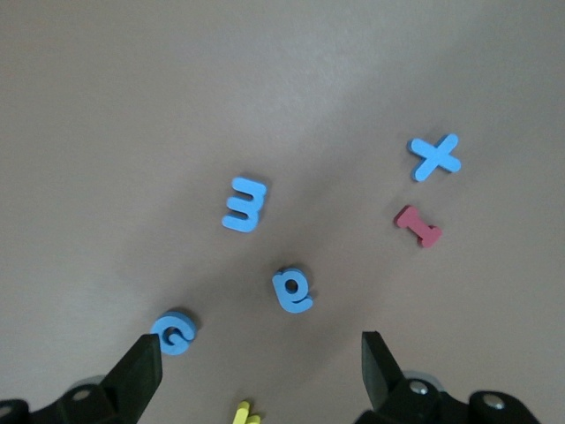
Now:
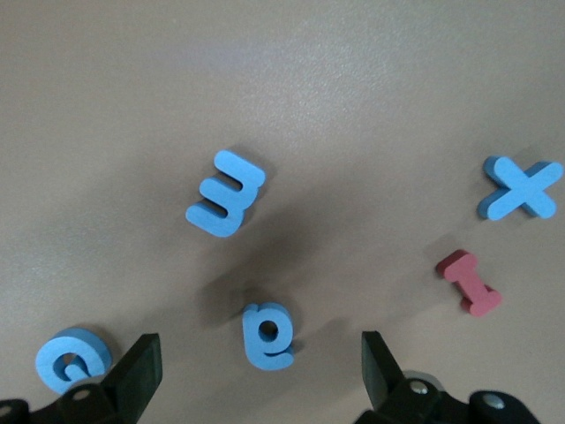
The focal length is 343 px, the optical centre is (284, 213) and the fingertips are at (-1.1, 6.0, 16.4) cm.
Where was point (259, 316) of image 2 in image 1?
[283, 277]
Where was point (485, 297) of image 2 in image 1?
[429, 232]
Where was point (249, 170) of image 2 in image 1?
[255, 186]
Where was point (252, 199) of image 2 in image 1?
[261, 203]
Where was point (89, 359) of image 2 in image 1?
[183, 329]
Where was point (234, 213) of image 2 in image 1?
[252, 215]
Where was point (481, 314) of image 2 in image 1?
[430, 245]
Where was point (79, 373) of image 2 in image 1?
[178, 338]
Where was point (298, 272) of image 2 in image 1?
[303, 244]
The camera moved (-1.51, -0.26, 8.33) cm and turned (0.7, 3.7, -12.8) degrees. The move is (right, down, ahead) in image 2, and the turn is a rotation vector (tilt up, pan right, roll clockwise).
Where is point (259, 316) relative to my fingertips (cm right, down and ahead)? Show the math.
In image 1: (283, 277)
Lens distortion: small
Corrected for the turn = (283, 277) rotated by (-0.7, -3.7, 12.8) degrees = (246, 277)
Disparity in y = 277 − 316 = -39 px
Pixels from centre = 277 − 213 = 64 px
Depth = (focal length × move down − pixels from centre × move ahead) ÷ disparity = (343 × (-0.26) − 64 × 8.33) ÷ (-39) = (-89.18 − 533.12) ÷ (-39) = -622.3 ÷ (-39) = 16.0 cm
Right of the camera = (x − centre x) × depth ÷ focal length = (259 − 284) × 16.0 ÷ 343 = -1.2 cm
Down from the camera = (y − centre y) × depth ÷ focal length = (316 − 213) × 16.0 ÷ 343 = 4.8 cm
From the fingertips = (right, down, depth) − fingertips = (-1.2, 4.8, 16.0) − (-1.1, 6.0, 16.4) = (-0.1, -1.2, -0.4) cm
Between the fingers? maybe
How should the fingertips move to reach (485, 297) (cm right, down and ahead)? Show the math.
In image 1: (429, 232)
Lens distortion: small
Corrected for the turn = (429, 232) rotated by (-0.7, -3.7, 12.8) degrees = (396, 264)
Disparity in x = 396 − 485 = -89 px
Pixels from centre = 396 − 284 = 112 px
Depth = (focal length × move right − pixels from centre × move ahead) ÷ disparity = (343 × (-1.51) − 112 × 8.33) ÷ (-89) = (-517.93 − 932.96) ÷ (-89) = -1450.89 ÷ (-89) = 16.3 cm
Right of the camera = (x − centre x) × depth ÷ focal length = (485 − 284) × 16.3 ÷ 343 = 9.6 cm
Down from the camera = (y − centre y) × depth ÷ focal length = (297 − 213) × 16.3 ÷ 343 = 4.0 cm
From the fingertips = (right, down, depth) − fingertips = (9.6, 4.0, 16.3) − (-1.1, 6.0, 16.4) = (10.7, -2.0, -0.1) cm
Between the fingers? no
